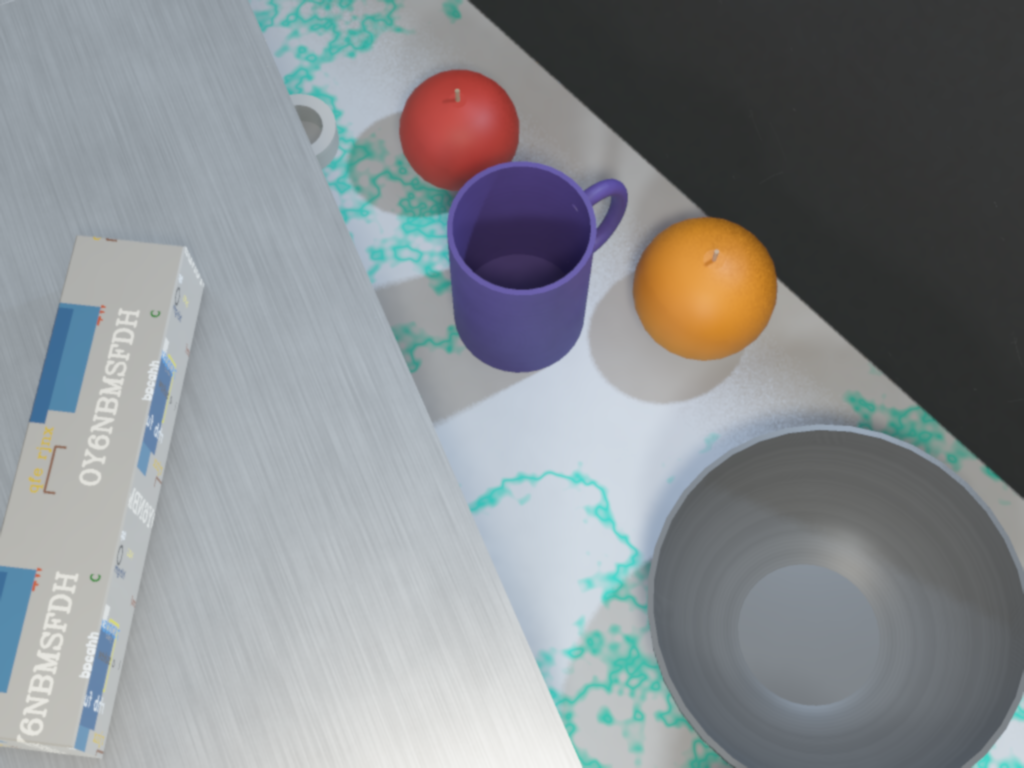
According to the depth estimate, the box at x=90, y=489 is 504 mm from the camera.
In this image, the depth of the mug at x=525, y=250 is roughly 833 mm.
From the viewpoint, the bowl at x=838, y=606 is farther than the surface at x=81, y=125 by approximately 158 mm.
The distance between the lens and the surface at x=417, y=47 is 897 mm.
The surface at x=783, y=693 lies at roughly 744 mm from the camera.
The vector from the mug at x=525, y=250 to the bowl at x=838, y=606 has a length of 280 mm.
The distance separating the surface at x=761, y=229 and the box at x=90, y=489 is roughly 697 mm.
